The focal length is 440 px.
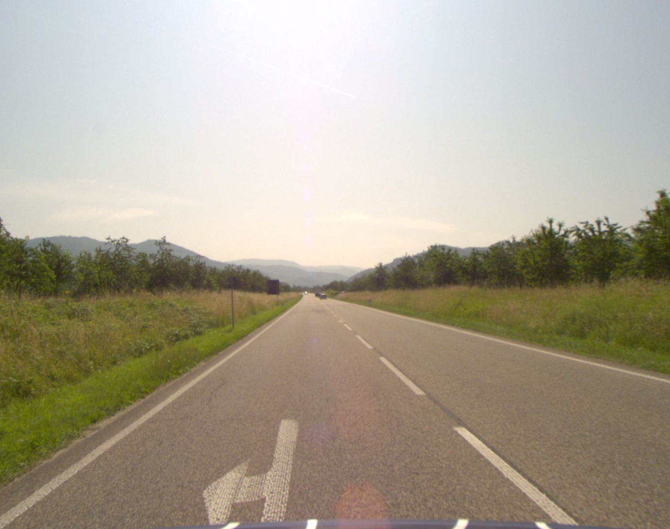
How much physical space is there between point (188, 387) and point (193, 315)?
11941mm

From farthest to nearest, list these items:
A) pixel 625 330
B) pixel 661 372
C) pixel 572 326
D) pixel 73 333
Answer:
pixel 572 326 > pixel 625 330 > pixel 73 333 > pixel 661 372

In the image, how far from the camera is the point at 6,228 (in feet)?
177

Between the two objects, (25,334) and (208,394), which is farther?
(25,334)

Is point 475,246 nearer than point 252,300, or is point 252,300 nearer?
point 252,300

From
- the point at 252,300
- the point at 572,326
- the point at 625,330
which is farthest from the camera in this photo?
the point at 252,300

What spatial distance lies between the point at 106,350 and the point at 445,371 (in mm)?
7935

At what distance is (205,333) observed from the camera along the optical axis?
19015 mm

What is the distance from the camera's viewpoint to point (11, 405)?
6673 millimetres

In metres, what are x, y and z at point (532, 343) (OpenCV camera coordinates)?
(5.80, 2.38, 13.35)

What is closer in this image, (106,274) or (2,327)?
(2,327)

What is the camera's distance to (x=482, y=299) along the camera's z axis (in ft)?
81.0

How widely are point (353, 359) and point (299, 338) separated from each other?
5956mm

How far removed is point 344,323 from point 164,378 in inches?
626

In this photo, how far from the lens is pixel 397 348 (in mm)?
13112

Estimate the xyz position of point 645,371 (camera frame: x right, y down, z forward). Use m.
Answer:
(5.85, 2.06, 8.61)

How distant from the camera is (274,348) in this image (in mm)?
13909

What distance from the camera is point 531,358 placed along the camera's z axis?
10833 mm

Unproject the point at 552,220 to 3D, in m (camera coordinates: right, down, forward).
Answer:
(15.99, -3.07, 34.28)

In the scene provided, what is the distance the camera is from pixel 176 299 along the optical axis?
21.9 metres

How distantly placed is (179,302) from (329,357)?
41.3ft

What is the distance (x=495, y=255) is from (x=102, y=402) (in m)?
58.0

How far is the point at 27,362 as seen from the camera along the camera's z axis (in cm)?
817
